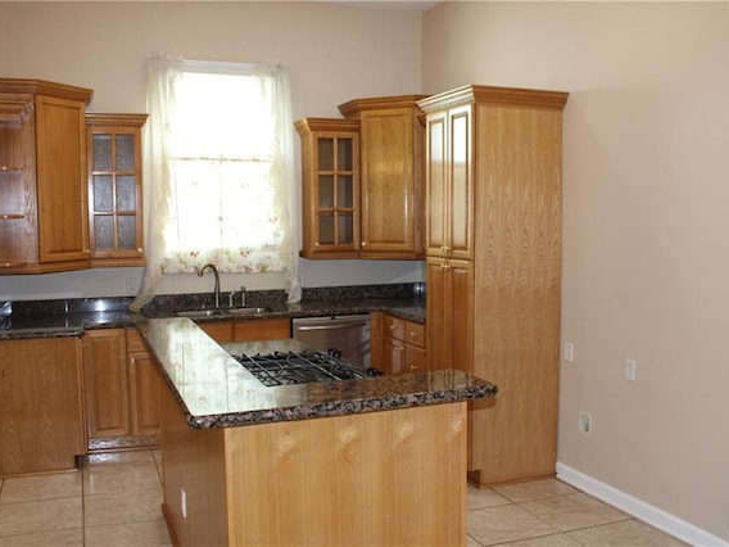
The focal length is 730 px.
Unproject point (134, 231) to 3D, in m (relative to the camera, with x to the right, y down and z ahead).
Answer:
(-1.70, -0.31, 5.36)

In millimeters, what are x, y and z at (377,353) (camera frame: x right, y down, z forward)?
(103, 614, 5579)

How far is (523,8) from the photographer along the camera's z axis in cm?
472

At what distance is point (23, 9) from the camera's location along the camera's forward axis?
17.0ft

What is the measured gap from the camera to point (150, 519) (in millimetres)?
3945

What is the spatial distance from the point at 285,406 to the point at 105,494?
8.73 feet

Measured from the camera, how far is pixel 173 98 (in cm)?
547

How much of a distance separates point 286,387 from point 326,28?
4.26m

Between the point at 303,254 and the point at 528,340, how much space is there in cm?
220

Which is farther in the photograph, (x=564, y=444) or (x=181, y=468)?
(x=564, y=444)

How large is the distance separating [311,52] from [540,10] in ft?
6.77

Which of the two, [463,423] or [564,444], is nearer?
[463,423]

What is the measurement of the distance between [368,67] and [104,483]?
3802 millimetres

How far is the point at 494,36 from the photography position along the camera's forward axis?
506 centimetres

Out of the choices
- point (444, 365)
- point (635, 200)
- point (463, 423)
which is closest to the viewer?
point (463, 423)

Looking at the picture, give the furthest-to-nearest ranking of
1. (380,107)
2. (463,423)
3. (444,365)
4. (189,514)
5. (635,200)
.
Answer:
1. (380,107)
2. (444,365)
3. (635,200)
4. (189,514)
5. (463,423)

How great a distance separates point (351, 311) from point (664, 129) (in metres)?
2.65

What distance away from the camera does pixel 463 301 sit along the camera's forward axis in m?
4.34

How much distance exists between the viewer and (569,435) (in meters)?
4.41

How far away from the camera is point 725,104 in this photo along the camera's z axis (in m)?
3.27

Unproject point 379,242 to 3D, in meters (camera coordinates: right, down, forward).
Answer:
(0.11, -0.24, 5.67)

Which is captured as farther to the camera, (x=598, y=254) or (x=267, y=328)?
(x=267, y=328)

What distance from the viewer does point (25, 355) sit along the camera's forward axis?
457 cm
